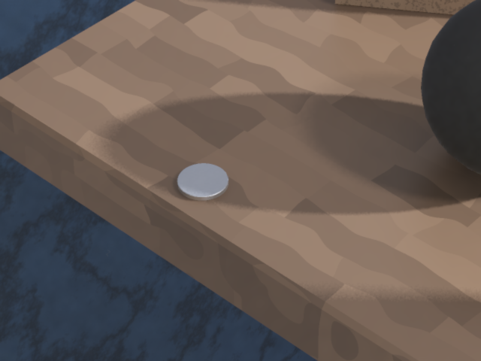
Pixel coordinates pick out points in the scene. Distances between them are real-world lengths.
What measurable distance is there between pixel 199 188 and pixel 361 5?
132 millimetres

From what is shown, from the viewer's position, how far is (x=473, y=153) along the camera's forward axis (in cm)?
47.7

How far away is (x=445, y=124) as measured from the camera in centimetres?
47.9

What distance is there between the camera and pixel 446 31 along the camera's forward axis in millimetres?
483

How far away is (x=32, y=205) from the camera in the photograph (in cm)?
104.2

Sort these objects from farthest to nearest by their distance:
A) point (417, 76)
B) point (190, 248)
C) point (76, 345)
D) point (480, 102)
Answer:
point (76, 345) → point (417, 76) → point (190, 248) → point (480, 102)

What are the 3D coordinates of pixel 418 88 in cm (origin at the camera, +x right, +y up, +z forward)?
(6.9, 3.6, 54.7)

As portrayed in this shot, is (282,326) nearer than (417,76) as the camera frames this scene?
Yes

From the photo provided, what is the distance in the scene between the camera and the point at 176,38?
574 mm

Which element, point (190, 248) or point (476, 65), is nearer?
point (476, 65)

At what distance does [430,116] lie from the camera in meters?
0.487

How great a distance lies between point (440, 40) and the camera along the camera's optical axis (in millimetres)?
483

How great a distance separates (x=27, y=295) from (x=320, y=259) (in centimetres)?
64.3

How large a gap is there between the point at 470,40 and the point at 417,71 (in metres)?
0.086

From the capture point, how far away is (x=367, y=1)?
0.586 meters

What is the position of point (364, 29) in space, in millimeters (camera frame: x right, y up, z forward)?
(51, 62, 577)

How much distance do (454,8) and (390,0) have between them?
0.087 feet
